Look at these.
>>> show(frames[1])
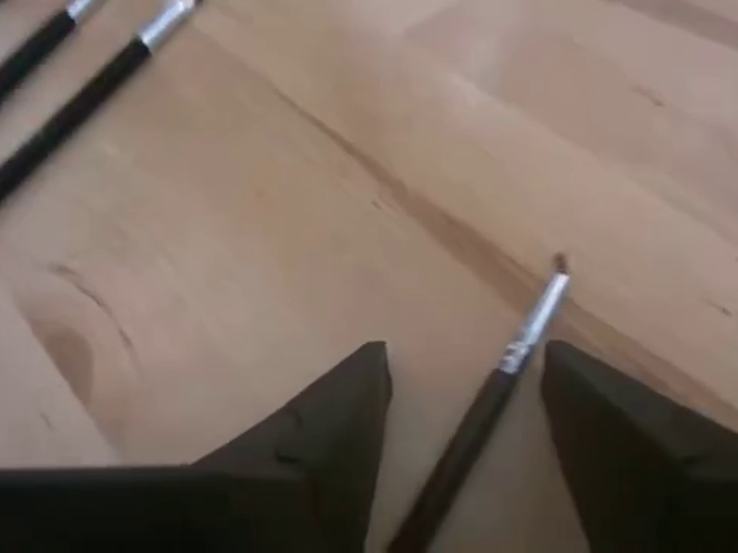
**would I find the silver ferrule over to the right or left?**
right

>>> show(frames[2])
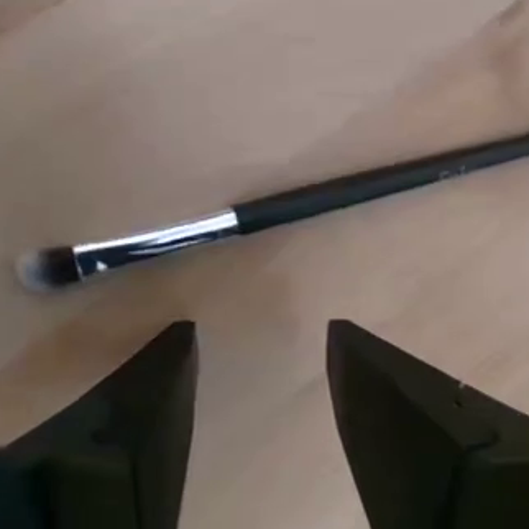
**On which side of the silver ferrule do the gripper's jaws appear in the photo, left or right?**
right

